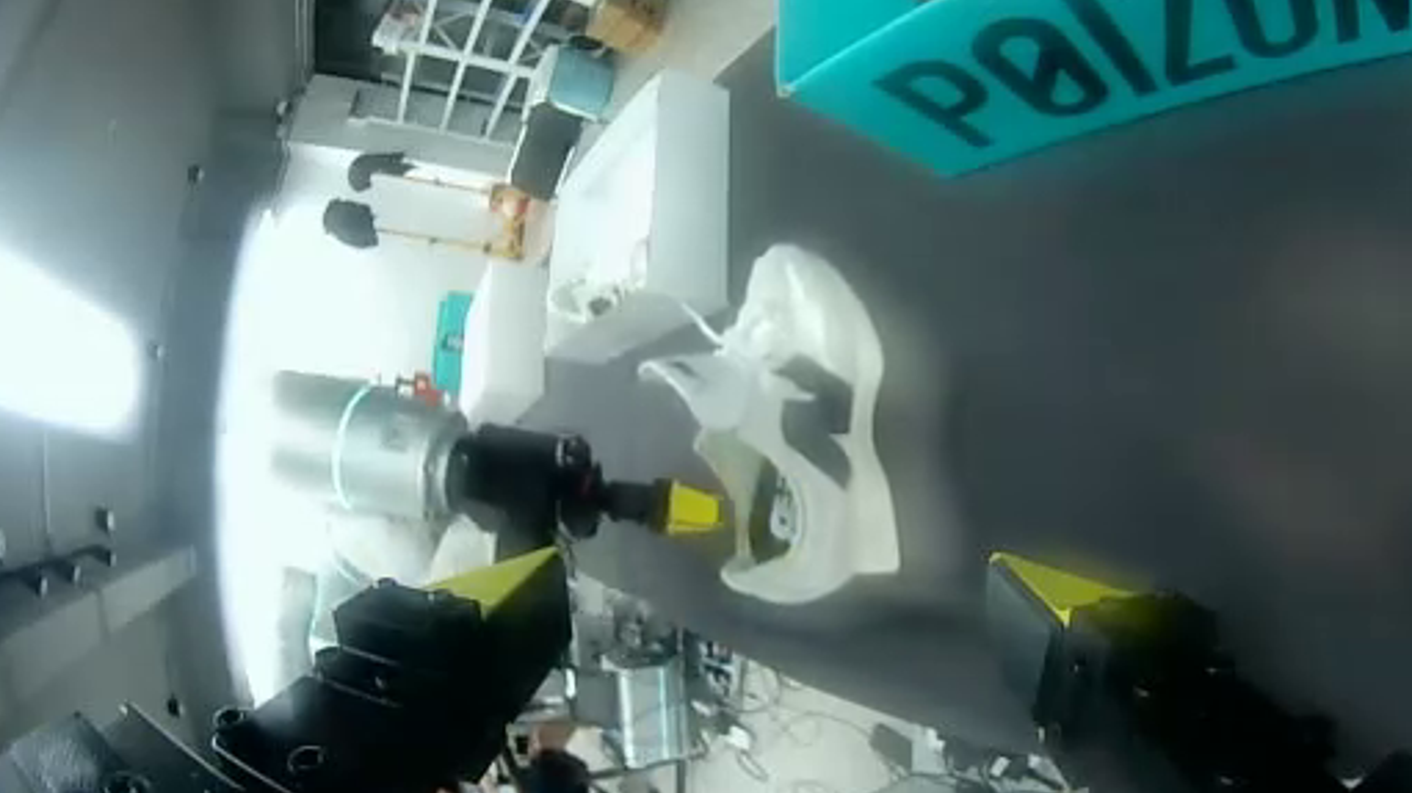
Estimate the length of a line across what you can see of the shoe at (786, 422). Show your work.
True size ~ 22.1 cm
Opposite edges: (741, 311), (849, 578)
Size in pixels = sqrt((849 - 741)**2 + (578 - 311)**2) = 288 px
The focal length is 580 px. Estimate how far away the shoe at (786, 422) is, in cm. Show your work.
Depth = focal length * true size / size in pixels = 580 * 22.1 / 288 = 44.5 cm
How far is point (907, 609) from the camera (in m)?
0.40
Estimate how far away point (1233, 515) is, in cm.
23.0
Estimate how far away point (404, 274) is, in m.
3.83
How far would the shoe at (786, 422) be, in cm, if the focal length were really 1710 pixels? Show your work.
Depth = focal length * true size / size in pixels = 1710 * 22.1 / 288 = 131.2 cm
